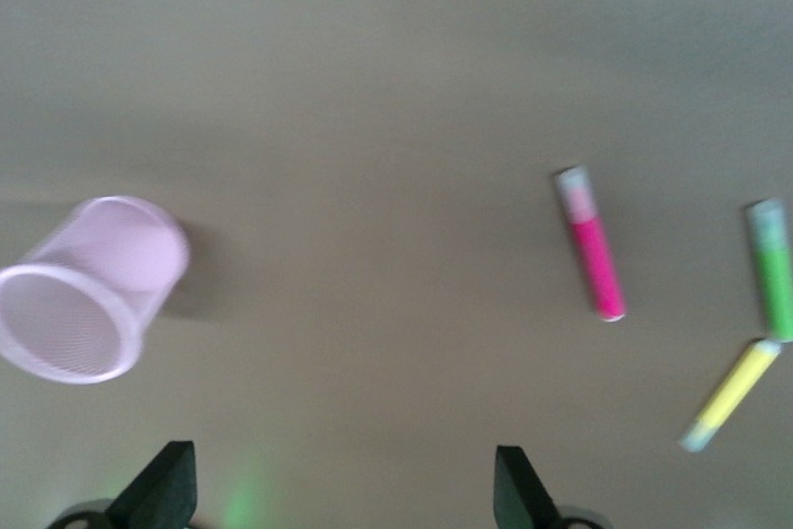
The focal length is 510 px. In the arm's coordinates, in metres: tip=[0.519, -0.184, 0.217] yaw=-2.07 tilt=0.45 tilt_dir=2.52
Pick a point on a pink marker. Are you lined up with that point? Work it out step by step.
Pink marker: pixel (575, 189)
Spot straight below the gripper: (377, 210)
Error right in the picture ~ 0.133 m
Error up in the picture ~ 0.015 m
Picture right, in the arm's axes = (cos(yaw), sin(yaw)) = (cos(-2.07), sin(-2.07)) = (-0.479, -0.878)
Picture up, in the arm's axes = (-sin(yaw), cos(yaw)) = (0.878, -0.479)
Move = error right * picture right + error up * picture up = 0.133 * (-0.479, -0.878) + 0.015 * (0.878, -0.479) = (-0.051, -0.124) m
Target = tip + move = (0.519, -0.184) + (-0.051, -0.124) = (0.468, -0.308) m
Distance to move = sqrt((-0.051)**2 + (-0.124)**2) = 0.134 m
Lined up (within 0.02 m)? 0.134 >= 0.02, so no
